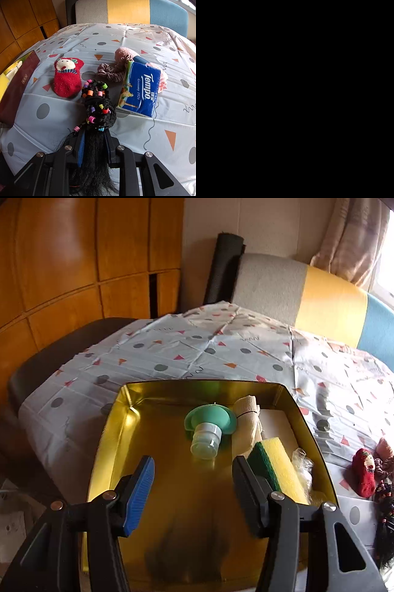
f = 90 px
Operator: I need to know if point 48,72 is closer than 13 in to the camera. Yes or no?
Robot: yes
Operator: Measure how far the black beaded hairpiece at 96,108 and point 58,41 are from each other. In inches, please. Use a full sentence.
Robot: The distance separating the black beaded hairpiece at 96,108 and point 58,41 is roughly 18.0 in.
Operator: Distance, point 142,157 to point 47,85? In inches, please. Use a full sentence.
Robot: Point 47,85 lies at a distance from point 142,157 of about 8.5 in.
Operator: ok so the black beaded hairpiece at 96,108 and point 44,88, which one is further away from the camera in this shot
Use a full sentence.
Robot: Of the black beaded hairpiece at 96,108 and point 44,88, the one farther from the camera is point 44,88.
